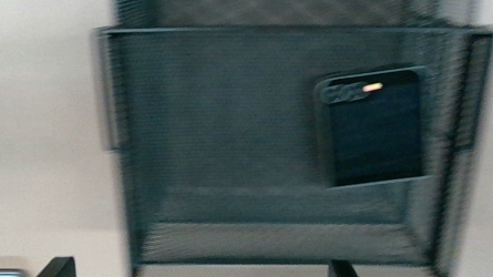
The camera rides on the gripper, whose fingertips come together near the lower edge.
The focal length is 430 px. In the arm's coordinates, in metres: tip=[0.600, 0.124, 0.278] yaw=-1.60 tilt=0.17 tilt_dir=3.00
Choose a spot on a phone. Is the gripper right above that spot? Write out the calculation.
Phone: at (368, 112)
Going straight down, the gripper lands at: (225, 99)
Gap right in the image ≈ 0.100 m
Gap up in the image ≈ 0.023 m, after correcting for the viewing angle (in raw pixels, the point is below the landing spot)
Image right, in the arm's axes = (cos(yaw), sin(yaw)) = (cos(-1.60), sin(-1.60)) = (-0.029, -1.000)
Image up, in the arm's axes = (-sin(yaw), cos(yaw)) = (1.000, -0.029)
Move = gap right · image right + gap up · image up = 0.100 · (-0.029, -1.000) + 0.023 · (1.000, -0.029) = (0.020, -0.101) m
Target = tip + move = (0.600, 0.124) + (0.020, -0.101) = (0.620, 0.023) m
Length of the move = √(0.020² + (-0.101)²) = 0.103 m
Lined up (within 0.02 m)? 0.103 ≥ 0.02, so no
